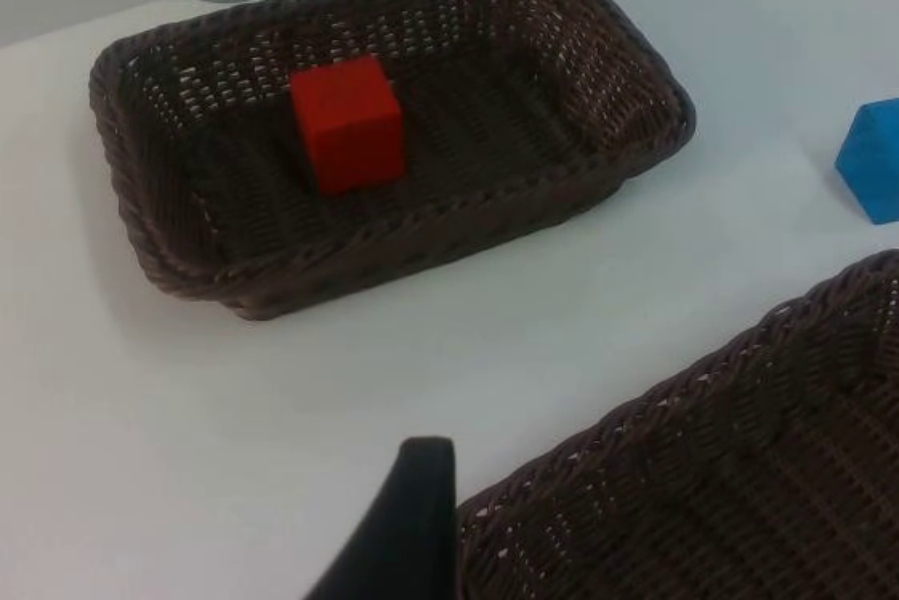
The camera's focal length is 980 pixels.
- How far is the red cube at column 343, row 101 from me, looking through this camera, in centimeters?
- Approximately 51.6 centimeters
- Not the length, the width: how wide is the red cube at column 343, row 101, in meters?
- Approximately 0.051 meters
